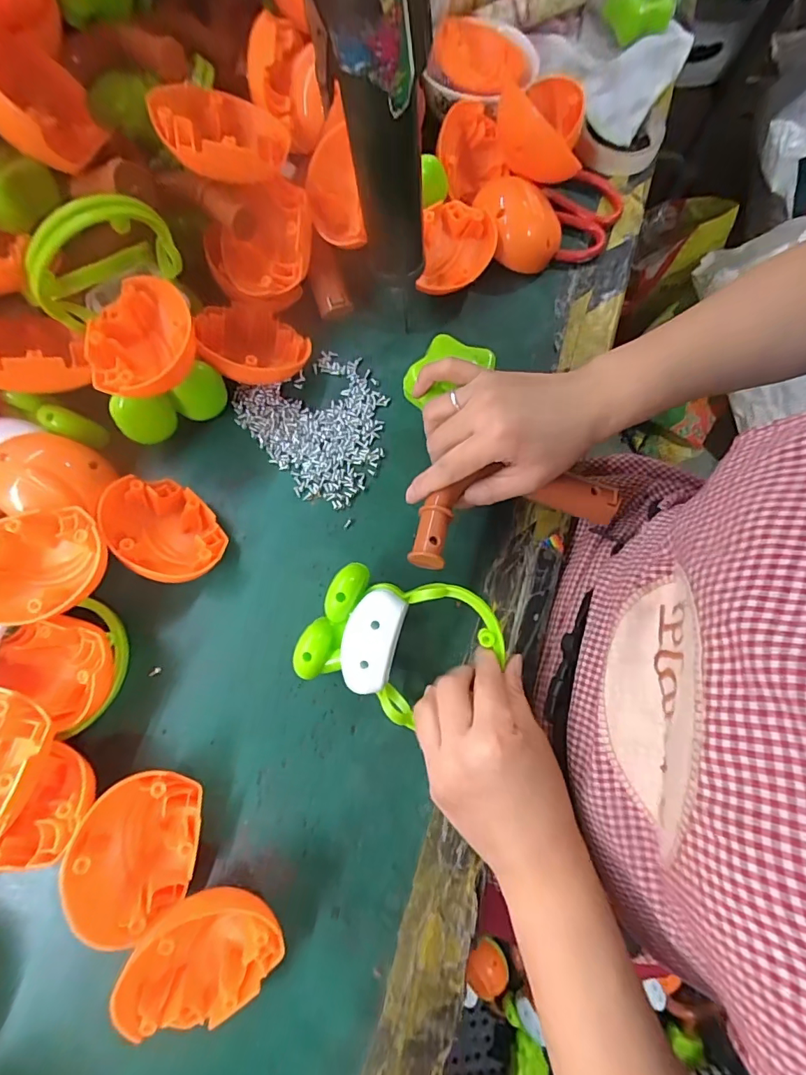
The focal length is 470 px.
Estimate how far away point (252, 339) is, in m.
0.36
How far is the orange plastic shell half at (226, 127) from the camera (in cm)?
32.4
